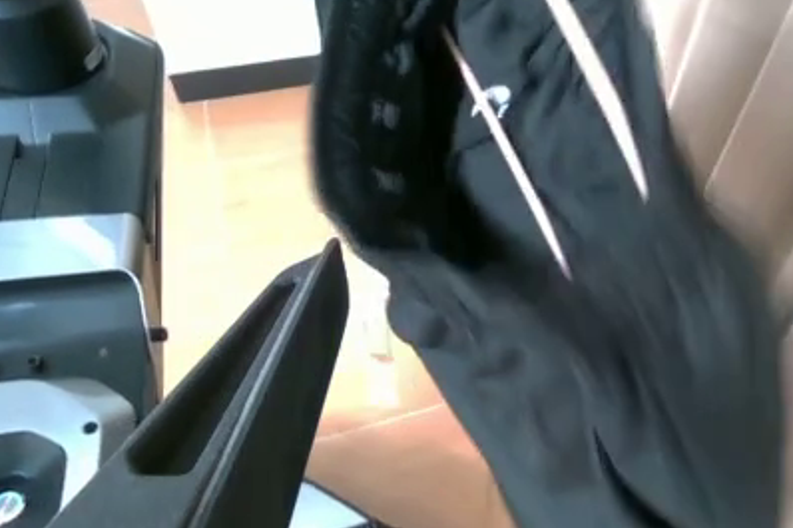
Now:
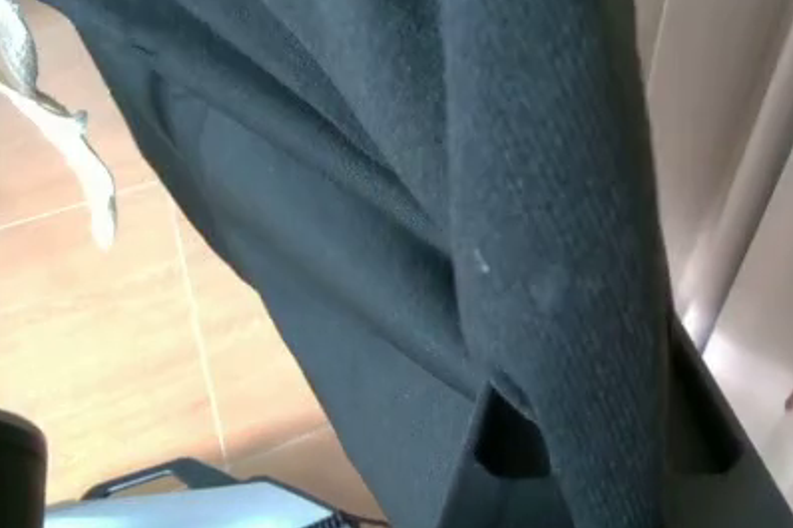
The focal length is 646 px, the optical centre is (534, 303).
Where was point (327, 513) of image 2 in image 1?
[363, 520]
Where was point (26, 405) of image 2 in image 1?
hidden
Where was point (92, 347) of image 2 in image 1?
hidden
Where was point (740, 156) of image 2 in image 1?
[791, 241]
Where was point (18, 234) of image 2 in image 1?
hidden
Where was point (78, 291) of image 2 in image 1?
hidden
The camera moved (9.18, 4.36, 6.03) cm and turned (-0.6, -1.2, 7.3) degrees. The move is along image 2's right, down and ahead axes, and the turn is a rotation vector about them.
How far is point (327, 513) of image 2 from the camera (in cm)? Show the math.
Match in image 1: (363, 520)
Lens distortion: small
Without the rotation = (363, 520) rotated by (0.6, 1.2, -7.3) degrees = (406, 530)
Shift in x = 406 − 327 = 79 px
Pixels from centre = 406 − 534 = -128 px
Depth = (focal length × move right − pixels from centre × move ahead) ÷ shift = (646 × 9.18 − (-128) × 6.03) ÷ 79 = (5930.28 − (-771.84)) ÷ 79 = 6702.12 ÷ 79 = 84.8 cm
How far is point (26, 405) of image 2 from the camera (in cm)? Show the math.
Match in image 1: hidden, so can't triangulate
Depth by eye ≈ 118.8 cm
